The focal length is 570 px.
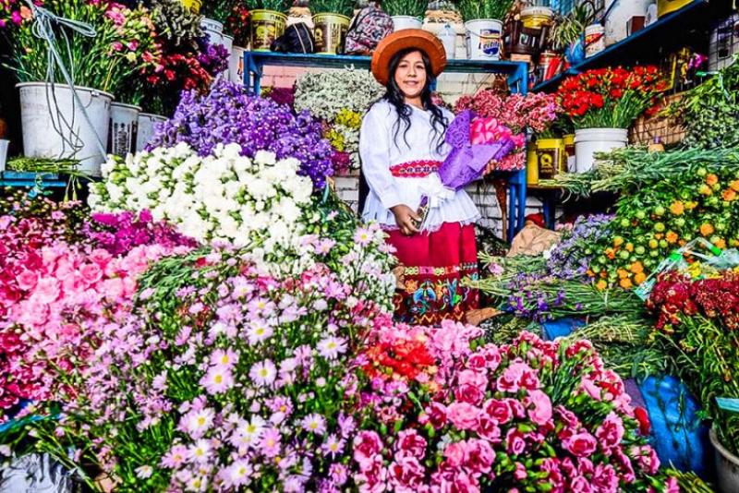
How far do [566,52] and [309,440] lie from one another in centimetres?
458

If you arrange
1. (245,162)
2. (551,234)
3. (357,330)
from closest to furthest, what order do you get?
(357,330)
(245,162)
(551,234)

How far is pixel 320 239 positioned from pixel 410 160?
1740mm

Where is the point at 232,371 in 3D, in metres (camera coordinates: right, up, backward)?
(-0.26, -0.23, -1.06)

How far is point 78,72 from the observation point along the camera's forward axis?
2.45 m

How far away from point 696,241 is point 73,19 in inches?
107

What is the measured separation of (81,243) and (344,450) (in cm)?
114

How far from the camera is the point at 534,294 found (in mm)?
2707

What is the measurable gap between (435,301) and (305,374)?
2321mm

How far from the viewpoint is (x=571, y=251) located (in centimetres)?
288

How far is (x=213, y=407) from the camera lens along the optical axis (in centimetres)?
107

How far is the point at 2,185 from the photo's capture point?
2395 millimetres

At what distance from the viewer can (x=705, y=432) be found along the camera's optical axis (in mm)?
1818

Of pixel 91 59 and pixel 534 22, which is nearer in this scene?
pixel 91 59

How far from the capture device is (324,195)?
6.85 ft

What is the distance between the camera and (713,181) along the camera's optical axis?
2.35m

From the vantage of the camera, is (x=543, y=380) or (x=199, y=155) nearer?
(x=543, y=380)

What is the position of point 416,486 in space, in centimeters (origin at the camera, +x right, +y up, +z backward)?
(9, -45, -105)

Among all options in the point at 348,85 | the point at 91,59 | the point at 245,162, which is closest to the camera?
the point at 245,162

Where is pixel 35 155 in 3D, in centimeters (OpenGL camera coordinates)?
(-146, 40, -247)

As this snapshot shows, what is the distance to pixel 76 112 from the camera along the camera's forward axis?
2.46 metres

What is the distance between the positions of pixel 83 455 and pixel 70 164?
5.04ft

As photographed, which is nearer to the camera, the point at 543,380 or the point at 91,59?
the point at 543,380
